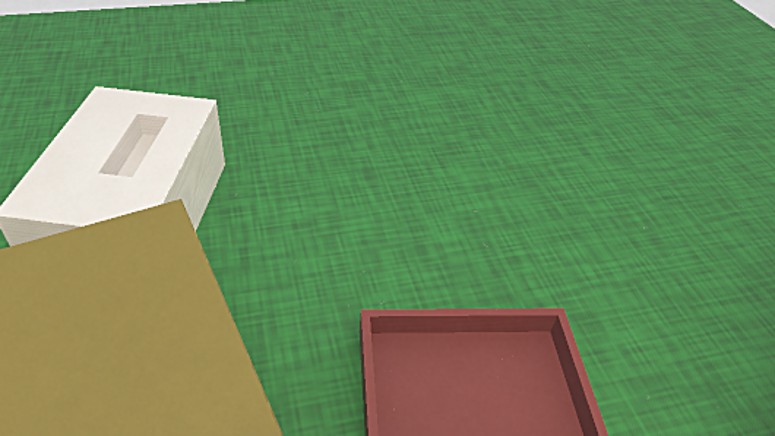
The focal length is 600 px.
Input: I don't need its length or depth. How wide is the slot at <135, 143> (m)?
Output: 0.021
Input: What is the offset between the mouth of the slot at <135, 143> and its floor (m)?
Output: 0.017
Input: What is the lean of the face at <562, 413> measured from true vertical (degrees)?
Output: 90
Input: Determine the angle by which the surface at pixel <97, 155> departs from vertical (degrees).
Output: 89
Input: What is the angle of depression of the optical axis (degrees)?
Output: 45
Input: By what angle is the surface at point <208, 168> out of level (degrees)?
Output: 90
